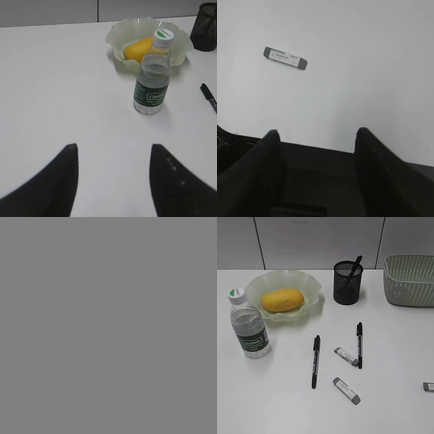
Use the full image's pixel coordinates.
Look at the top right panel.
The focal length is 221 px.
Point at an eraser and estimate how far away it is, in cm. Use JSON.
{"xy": [286, 58], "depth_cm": 32.0}
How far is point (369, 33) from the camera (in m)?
0.344
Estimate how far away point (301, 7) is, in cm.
33.4
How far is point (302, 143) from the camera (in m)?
0.322
